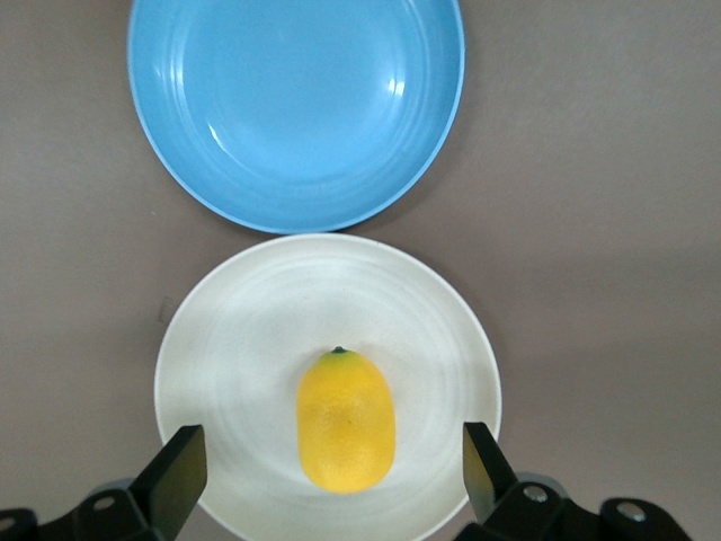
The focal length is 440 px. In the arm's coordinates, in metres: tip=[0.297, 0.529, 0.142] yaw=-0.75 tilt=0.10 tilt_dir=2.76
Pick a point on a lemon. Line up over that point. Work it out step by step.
Lemon: pixel (344, 405)
Spot straight below the gripper: (363, 332)
Gap right in the picture: about -0.007 m
Gap up in the picture: about -0.027 m
Picture right, in the arm's axes = (cos(yaw), sin(yaw)) = (cos(-0.75), sin(-0.75)) = (0.732, -0.682)
Picture up, in the arm's axes = (-sin(yaw), cos(yaw)) = (0.682, 0.732)
Move = gap right * picture right + gap up * picture up = -0.007 * (0.732, -0.682) + (-0.027) * (0.682, 0.732) = (-0.024, -0.015) m
Goal = tip + move = (0.297, 0.529) + (-0.024, -0.015) = (0.273, 0.514) m
Length of the move = sqrt((-0.024)^2 + (-0.015)^2) = 0.028 m
Lined up already (within 0.02 m)? 0.028 >= 0.02, so no
